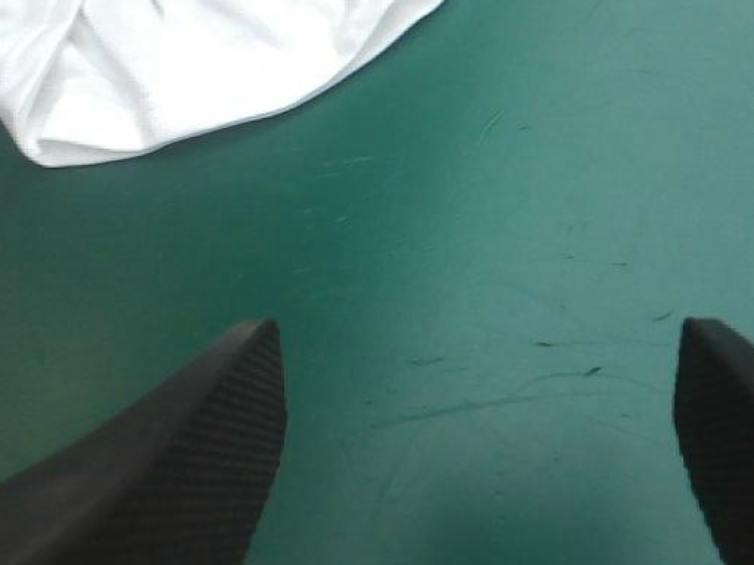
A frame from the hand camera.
Should you shift left or right to be lined up with the cloth @ (181, 0)? left
After a 51 centimeters push forward along its pointing axis, is the end effector still shy of the cloth @ (181, 0)? no
Am I supposed to move up or down in my camera frame to point at the cloth @ (181, 0)? up
